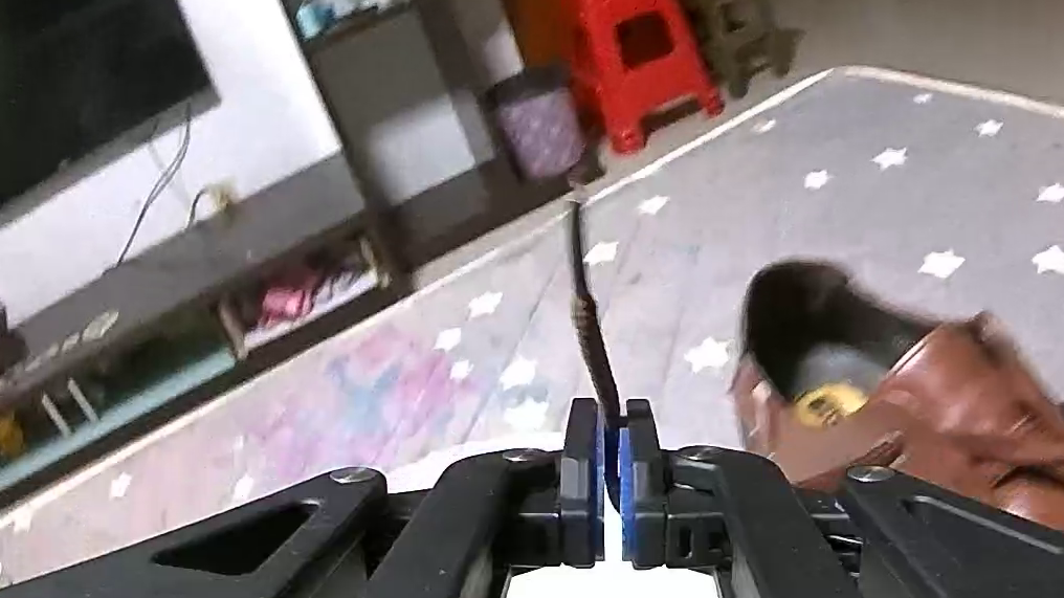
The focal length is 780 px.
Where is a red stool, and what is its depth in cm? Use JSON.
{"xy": [634, 56], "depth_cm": 227.0}
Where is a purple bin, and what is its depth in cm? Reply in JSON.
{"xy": [539, 124], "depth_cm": 210.4}
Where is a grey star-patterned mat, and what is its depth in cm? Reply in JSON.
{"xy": [874, 171], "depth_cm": 54.1}
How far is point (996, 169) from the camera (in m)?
0.493
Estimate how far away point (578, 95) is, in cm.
235.4
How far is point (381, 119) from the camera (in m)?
2.233
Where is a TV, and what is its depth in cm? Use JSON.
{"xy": [37, 76], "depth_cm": 172.4}
